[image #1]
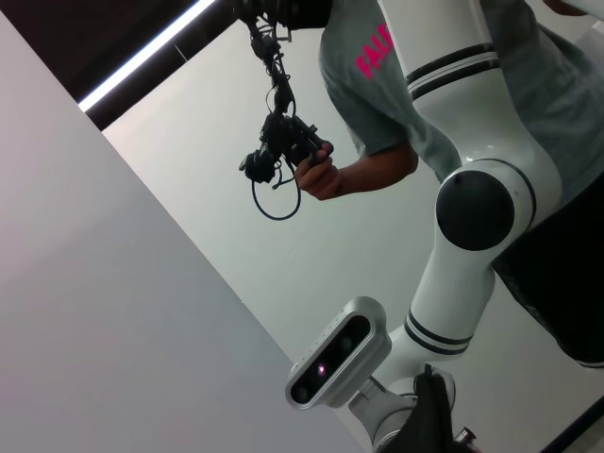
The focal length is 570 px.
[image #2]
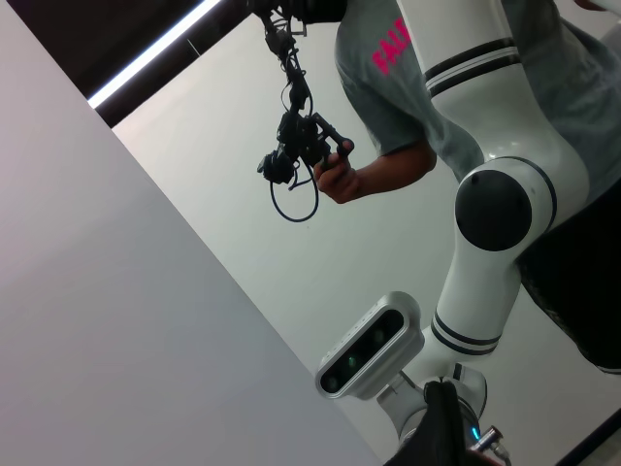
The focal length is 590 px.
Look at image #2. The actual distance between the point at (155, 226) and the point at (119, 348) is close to 0.17 m.
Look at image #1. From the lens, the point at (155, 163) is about 2.87 m away.
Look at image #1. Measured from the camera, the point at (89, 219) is 0.85 m away.
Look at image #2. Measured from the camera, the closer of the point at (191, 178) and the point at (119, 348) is the point at (119, 348).
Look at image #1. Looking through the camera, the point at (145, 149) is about 2.92 m away.
